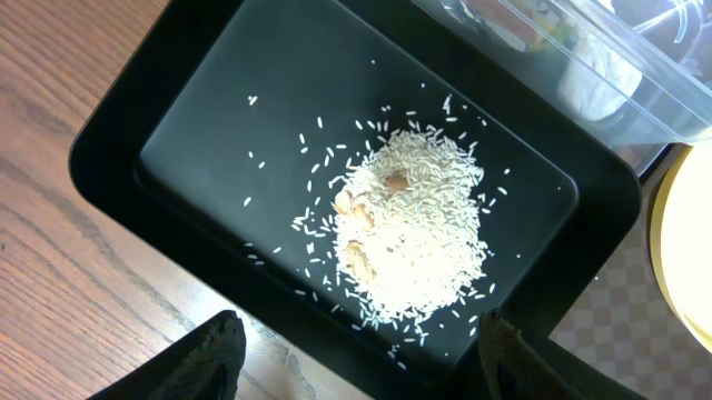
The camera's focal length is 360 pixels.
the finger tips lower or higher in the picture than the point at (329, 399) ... higher
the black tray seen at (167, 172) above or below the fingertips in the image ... above
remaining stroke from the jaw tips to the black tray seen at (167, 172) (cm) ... 14.1
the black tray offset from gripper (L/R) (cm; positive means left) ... 12.0
